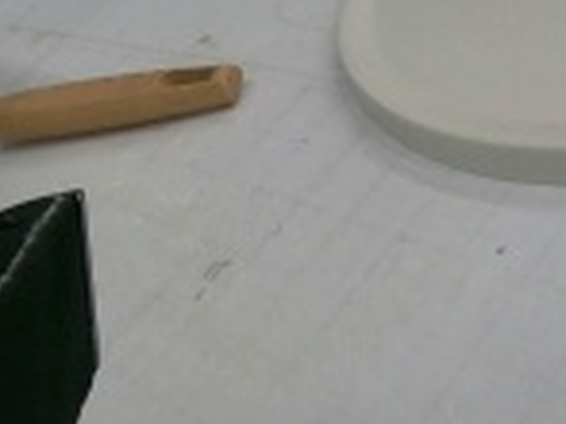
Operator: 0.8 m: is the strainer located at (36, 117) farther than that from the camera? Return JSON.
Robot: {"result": false}
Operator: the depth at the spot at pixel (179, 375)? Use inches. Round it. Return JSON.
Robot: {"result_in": 9}
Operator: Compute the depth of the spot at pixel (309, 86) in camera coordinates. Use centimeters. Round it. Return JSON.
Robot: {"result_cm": 30}
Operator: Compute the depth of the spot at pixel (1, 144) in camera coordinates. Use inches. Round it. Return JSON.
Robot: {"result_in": 14}
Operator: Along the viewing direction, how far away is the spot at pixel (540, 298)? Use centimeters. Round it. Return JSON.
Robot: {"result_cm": 19}
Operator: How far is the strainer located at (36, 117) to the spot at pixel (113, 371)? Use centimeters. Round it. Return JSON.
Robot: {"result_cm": 14}
